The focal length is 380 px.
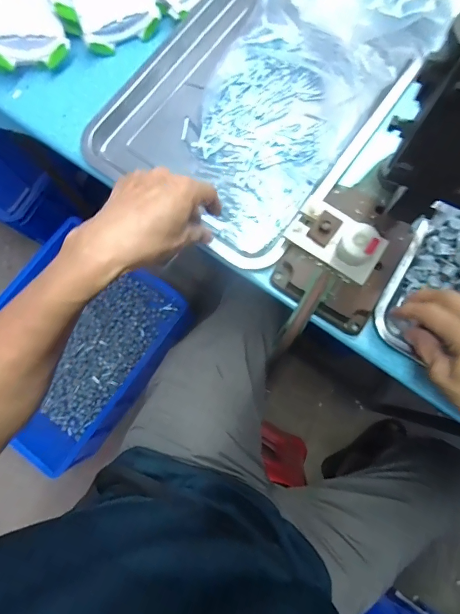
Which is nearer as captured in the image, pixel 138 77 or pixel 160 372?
pixel 138 77

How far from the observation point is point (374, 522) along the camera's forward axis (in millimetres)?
544

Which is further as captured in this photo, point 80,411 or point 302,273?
point 80,411

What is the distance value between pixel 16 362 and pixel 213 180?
29.6 cm

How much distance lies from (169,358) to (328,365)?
0.588 meters

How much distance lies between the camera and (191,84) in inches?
19.31

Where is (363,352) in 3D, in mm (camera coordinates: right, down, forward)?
(152, 52, 434)

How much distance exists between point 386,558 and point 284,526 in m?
0.181

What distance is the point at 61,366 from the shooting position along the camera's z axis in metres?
1.101

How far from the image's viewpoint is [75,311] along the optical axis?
307 millimetres

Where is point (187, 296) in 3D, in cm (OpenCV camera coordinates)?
(-13.1, -3.2, 117.7)

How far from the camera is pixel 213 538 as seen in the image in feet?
1.198

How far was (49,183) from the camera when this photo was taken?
0.969 metres

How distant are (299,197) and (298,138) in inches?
3.33

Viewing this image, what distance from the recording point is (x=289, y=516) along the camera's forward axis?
0.550 m

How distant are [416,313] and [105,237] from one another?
11.50 inches

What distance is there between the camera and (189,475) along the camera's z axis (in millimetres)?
469

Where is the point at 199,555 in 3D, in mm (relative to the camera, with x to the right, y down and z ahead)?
(-26, 213, 330)

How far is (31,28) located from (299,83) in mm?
341

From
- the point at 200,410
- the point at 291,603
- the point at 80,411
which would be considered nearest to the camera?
the point at 291,603

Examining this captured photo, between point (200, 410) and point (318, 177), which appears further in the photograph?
point (200, 410)

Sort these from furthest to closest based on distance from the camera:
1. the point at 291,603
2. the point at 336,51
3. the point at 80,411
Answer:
1. the point at 80,411
2. the point at 336,51
3. the point at 291,603

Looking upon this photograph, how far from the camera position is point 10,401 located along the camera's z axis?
12.41 inches
